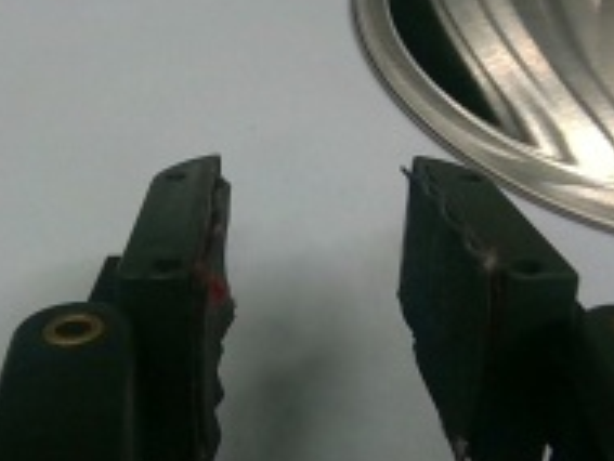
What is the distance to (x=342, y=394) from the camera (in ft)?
0.391

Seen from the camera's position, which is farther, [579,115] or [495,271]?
[579,115]

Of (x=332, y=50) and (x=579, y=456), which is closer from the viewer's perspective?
(x=579, y=456)

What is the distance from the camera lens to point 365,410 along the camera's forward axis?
118 millimetres

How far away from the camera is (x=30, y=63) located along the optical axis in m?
0.161

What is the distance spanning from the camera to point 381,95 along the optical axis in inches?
6.41

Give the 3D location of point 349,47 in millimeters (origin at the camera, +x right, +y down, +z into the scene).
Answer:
(10, -45, 173)

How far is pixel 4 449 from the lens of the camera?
0.171 feet

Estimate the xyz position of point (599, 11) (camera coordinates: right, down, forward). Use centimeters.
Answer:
(7.2, -5.4, 17.7)

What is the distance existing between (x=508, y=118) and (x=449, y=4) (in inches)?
1.61

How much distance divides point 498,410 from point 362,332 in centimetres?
5.1

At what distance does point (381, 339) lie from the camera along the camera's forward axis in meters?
0.126

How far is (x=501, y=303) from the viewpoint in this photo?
0.238 feet

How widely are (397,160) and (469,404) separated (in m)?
0.081

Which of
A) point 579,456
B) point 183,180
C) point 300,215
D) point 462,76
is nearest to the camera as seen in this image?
point 579,456

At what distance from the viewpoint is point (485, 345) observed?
74 millimetres

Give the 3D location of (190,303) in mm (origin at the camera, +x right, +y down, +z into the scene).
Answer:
(-12, 7, 71)

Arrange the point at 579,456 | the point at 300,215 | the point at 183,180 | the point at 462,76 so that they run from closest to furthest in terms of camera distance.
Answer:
the point at 579,456, the point at 183,180, the point at 300,215, the point at 462,76

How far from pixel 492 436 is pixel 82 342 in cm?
4.4

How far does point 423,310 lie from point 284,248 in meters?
0.049

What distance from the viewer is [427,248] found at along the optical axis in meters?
0.090

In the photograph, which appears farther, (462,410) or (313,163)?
(313,163)
